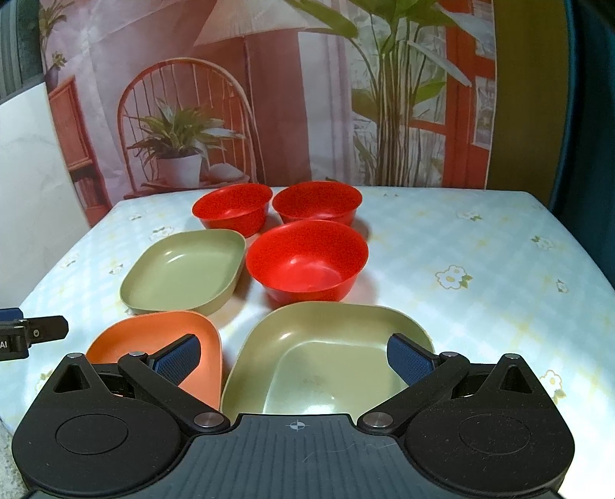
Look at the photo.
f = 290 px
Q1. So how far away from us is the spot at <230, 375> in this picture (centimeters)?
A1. 19.0 centimeters

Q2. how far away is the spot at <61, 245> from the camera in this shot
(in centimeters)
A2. 86.2 centimeters

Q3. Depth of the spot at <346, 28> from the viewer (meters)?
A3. 0.382 meters

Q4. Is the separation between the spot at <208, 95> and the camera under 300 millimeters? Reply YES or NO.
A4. NO

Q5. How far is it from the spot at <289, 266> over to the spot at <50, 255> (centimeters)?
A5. 108.9 centimeters

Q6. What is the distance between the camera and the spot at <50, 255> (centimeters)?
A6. 82.6 centimeters

